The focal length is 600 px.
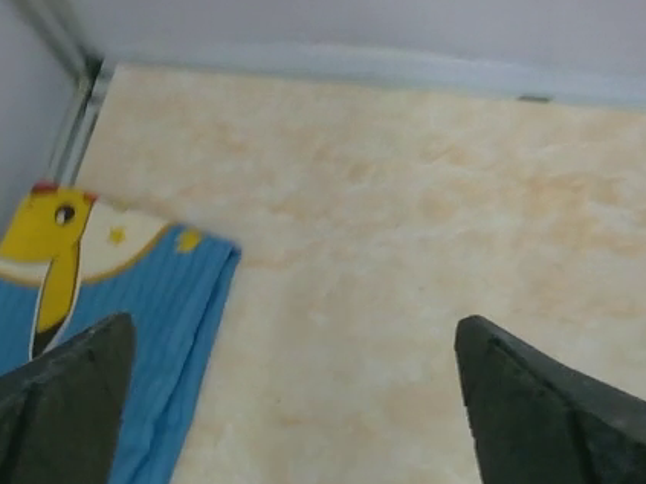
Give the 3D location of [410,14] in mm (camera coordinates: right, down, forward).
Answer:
(73, -193, 512)

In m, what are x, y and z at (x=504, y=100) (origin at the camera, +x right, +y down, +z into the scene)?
(0.161, -0.126, 0.542)

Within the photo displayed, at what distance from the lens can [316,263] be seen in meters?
0.500

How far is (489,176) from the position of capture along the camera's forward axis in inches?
20.28

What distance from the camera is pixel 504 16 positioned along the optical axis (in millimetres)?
495

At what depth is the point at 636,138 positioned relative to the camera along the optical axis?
516 mm

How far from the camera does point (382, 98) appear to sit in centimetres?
55.5

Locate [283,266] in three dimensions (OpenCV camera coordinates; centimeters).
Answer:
(-3.4, 2.1, 50.2)

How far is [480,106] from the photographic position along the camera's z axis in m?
0.542

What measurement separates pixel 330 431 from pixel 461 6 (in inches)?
13.96

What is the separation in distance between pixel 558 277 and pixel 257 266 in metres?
0.242

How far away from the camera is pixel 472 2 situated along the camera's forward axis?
48.7 cm

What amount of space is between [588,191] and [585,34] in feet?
0.419

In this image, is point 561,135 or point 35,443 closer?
point 35,443

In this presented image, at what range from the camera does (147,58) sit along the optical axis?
603mm

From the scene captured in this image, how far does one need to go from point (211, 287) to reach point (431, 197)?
19.9 cm

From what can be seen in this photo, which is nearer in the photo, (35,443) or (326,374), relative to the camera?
(35,443)

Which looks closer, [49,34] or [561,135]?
[561,135]

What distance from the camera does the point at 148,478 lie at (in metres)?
0.432

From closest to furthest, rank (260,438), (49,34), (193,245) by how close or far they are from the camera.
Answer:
(260,438), (193,245), (49,34)

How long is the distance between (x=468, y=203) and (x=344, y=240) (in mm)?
108

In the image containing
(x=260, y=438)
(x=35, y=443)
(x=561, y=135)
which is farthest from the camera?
(x=561, y=135)

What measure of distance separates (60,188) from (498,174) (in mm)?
381
